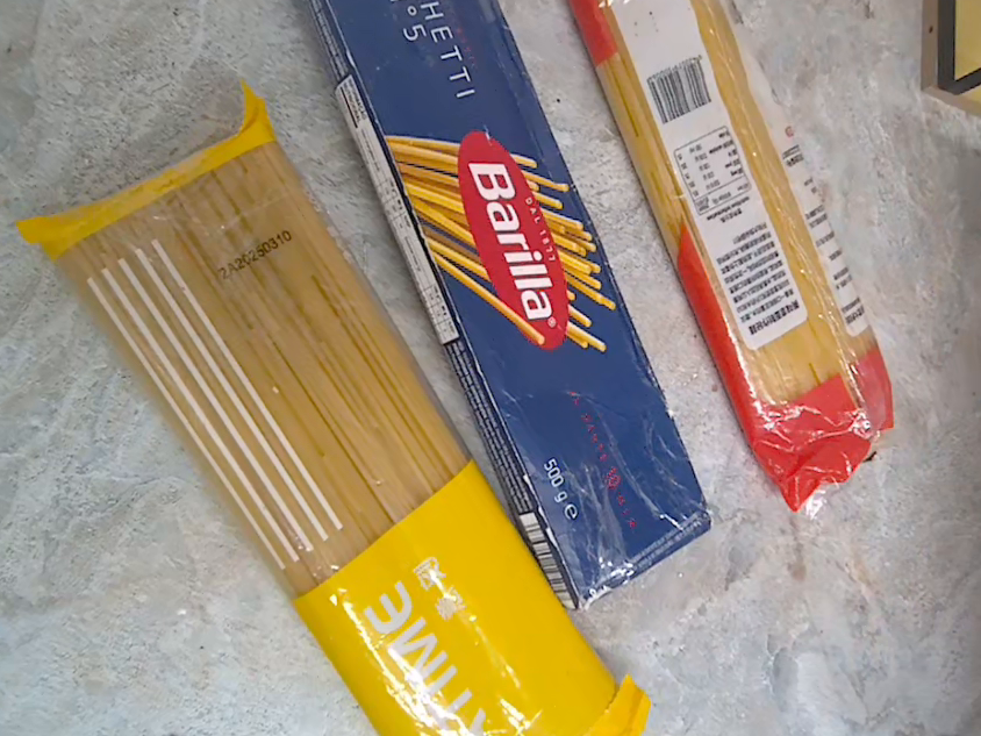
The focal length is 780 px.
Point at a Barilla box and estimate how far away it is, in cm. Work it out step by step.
Pixel: (487, 214)
Endpoints: (409, 262), (577, 193)
Span in the image = √((577 − 409)² + (262 − 193)²) = 182 px
True span ≈ 7.6 cm
Depth = focal length × true span / span in the image = 780 × 7.6 / 182 = 32.6 cm
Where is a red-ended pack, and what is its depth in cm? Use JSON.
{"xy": [720, 156], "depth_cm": 36.8}
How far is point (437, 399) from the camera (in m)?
0.296
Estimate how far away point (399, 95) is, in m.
0.289
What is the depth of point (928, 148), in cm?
47.6
